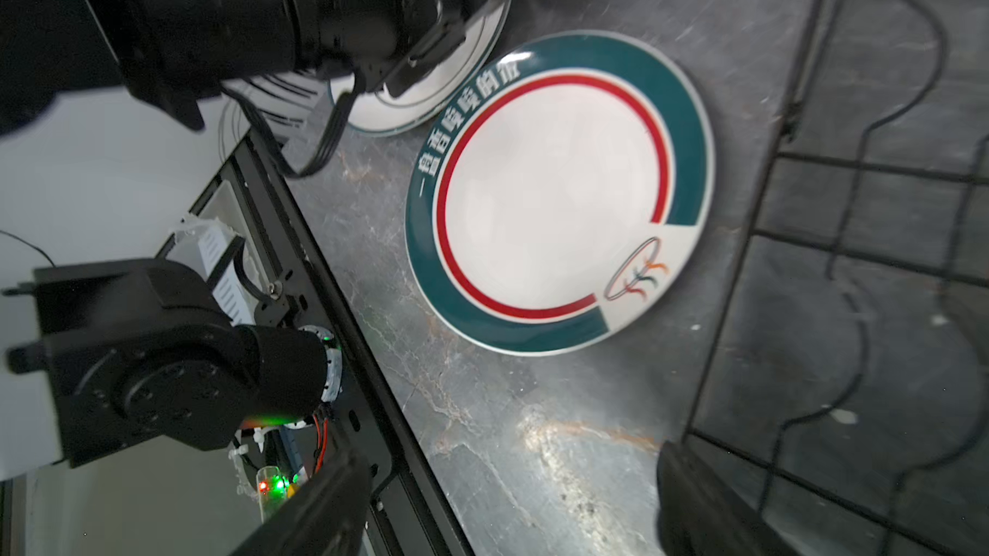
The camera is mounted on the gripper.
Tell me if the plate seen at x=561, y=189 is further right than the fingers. Yes.
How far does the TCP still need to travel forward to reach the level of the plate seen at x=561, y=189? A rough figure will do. 17cm.
